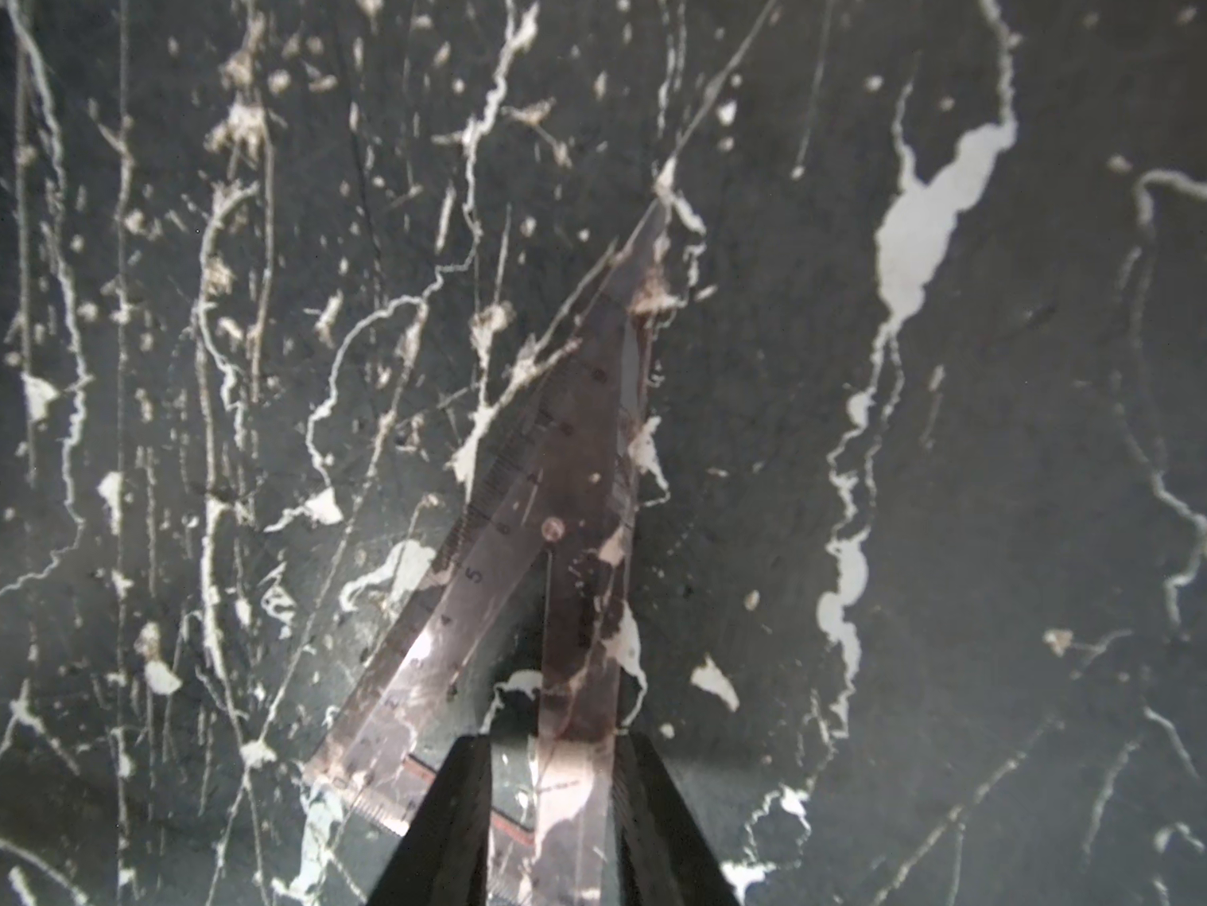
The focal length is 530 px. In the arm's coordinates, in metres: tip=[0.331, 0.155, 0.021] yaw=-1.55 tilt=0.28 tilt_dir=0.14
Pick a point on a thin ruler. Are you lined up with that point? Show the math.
Thin ruler: pixel (586, 603)
Going straight down, the gripper lands at: (581, 726)
Gap right in the image ≈ 0.000 m
Gap up in the image ≈ 0.024 m
Image right, in the arm's axes = (cos(yaw), sin(yaw)) = (cos(-1.55), sin(-1.55)) = (0.021, -1.000)
Image up, in the arm's axes = (-sin(yaw), cos(yaw)) = (1.000, 0.021)
Move = gap right × image right + gap up × image up = 0.000 × (0.021, -1.000) + 0.024 × (1.000, 0.021) = (0.024, 0.001) m
New position = tip + move = (0.331, 0.155) + (0.024, 0.001) = (0.355, 0.156) m
Distance to move = √(0.024² + 0.001²) = 0.024 m
Lined up (within 0.02 m)? 0.024 ≥ 0.02, so no
